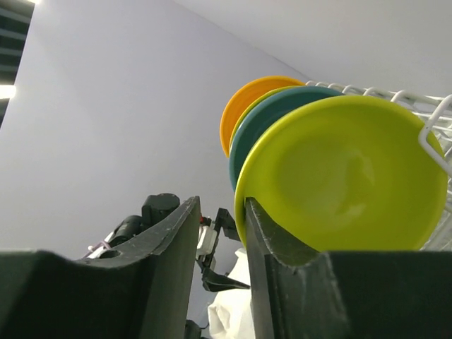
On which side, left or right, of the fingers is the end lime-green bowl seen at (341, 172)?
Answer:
right
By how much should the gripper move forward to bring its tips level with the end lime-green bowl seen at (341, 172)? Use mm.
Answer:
approximately 34 mm
